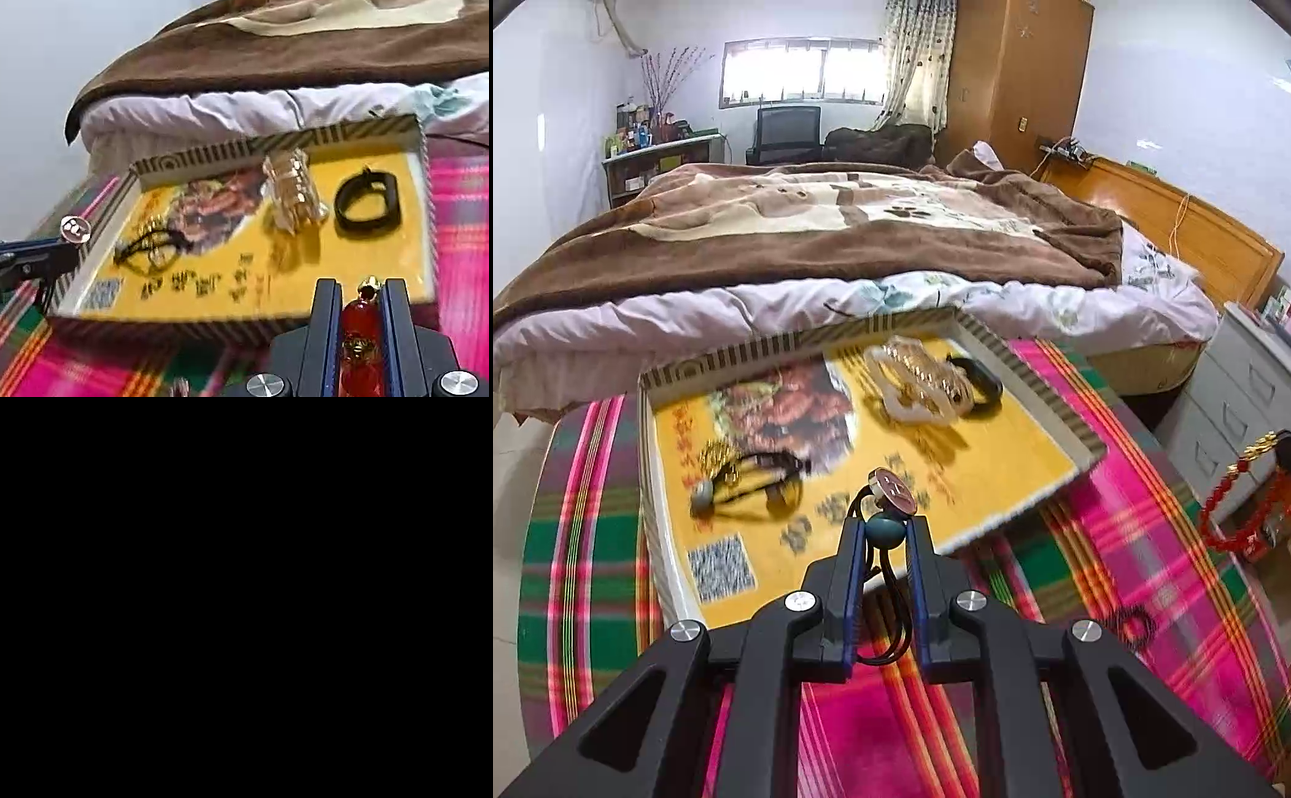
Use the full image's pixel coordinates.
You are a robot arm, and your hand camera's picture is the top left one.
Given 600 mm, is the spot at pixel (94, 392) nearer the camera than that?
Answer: Yes
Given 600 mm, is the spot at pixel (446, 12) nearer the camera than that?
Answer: No
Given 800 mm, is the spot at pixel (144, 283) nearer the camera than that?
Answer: Yes
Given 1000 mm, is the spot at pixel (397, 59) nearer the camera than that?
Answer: Yes
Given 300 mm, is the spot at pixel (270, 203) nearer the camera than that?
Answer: No
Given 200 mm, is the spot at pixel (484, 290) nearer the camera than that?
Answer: No
